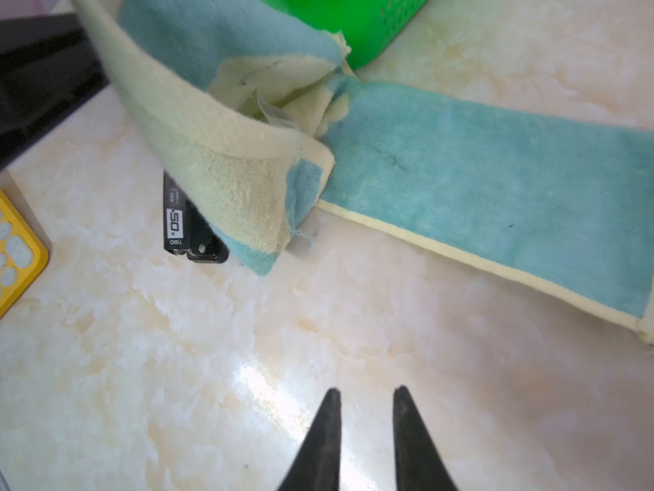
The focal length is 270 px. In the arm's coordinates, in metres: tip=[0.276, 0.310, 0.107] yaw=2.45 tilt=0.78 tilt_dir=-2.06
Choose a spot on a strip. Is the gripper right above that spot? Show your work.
Strip: pixel (505, 191)
Where the gripper would land: (389, 371)
Error right in the image: about 0.082 m
Error up in the image: about 0.106 m
Image right, in the arm's axes = (cos(yaw), sin(yaw)) = (cos(2.45), sin(2.45)) = (-0.770, 0.638)
Image up, in the arm's axes = (-sin(yaw), cos(yaw)) = (-0.638, -0.770)
Move = error right * image right + error up * image up = 0.082 * (-0.770, 0.638) + 0.106 * (-0.638, -0.770) = (-0.131, -0.029) m
Goal = tip + move = (0.276, 0.310) + (-0.131, -0.029) = (0.145, 0.281) m
Length of the move = sqrt((-0.131)^2 + (-0.029)^2) = 0.134 m
Lined up (within 0.02 m)? 0.134 >= 0.02, so no
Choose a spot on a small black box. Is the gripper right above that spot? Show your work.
Small black box: pixel (187, 225)
Where the gripper would land: (389, 371)
Error right in the image: about -0.134 m
Error up in the image: about 0.090 m
Image right, in the arm's axes = (cos(yaw), sin(yaw)) = (cos(2.45), sin(2.45)) = (-0.770, 0.638)
Image up, in the arm's axes = (-sin(yaw), cos(yaw)) = (-0.638, -0.770)
Move = error right * image right + error up * image up = -0.134 * (-0.770, 0.638) + 0.090 * (-0.638, -0.770) = (0.046, -0.155) m
Goal = tip + move = (0.276, 0.310) + (0.046, -0.155) = (0.322, 0.155) m
Length of the move = sqrt(0.046^2 + (-0.155)^2) = 0.162 m
Lined up (within 0.02 m)? 0.162 >= 0.02, so no
